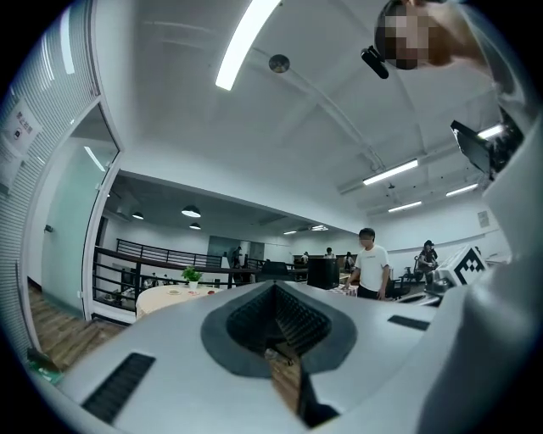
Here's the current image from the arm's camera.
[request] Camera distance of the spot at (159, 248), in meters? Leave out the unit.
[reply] 5.584
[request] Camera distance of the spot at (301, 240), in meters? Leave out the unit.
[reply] 8.019
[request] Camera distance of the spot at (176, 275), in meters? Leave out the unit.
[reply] 5.853
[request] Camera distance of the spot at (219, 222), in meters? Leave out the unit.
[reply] 7.363
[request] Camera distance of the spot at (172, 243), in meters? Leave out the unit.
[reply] 6.052
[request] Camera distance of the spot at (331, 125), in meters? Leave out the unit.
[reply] 2.330
